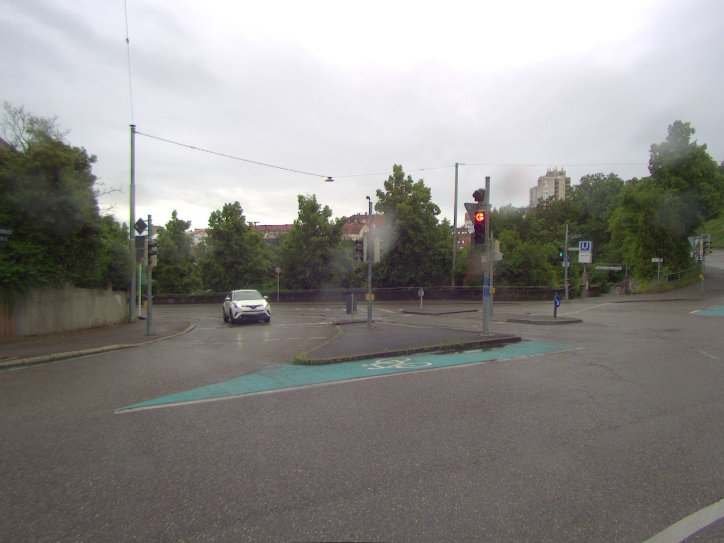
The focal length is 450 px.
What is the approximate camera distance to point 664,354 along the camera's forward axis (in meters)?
8.78

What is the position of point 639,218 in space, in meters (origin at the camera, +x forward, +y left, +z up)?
(33.72, -20.52, 3.77)

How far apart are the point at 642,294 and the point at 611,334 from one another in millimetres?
16337

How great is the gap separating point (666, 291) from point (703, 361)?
73.8 ft

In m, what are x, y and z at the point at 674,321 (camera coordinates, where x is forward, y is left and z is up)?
(13.98, -9.58, -1.48)

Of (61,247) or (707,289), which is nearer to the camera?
(61,247)

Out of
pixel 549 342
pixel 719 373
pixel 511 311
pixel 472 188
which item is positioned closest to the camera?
pixel 719 373

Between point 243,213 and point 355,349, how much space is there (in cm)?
3920

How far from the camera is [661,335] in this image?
1125 cm

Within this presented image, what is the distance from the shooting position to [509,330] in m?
12.0

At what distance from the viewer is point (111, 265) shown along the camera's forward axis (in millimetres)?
18178

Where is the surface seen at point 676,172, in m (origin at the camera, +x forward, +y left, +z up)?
(33.65, -23.12, 7.01)

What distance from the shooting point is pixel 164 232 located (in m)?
47.3

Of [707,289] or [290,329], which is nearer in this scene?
[290,329]

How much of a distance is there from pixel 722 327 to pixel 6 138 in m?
21.0

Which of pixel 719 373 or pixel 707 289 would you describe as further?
pixel 707 289

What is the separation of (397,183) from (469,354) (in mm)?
28330

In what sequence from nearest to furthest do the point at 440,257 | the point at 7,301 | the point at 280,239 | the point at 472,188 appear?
the point at 472,188 < the point at 7,301 < the point at 440,257 < the point at 280,239

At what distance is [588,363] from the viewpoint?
800cm

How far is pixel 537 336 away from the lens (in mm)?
11594

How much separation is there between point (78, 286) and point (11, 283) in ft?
9.77

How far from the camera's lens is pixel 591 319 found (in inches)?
604

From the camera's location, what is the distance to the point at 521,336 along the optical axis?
11476mm
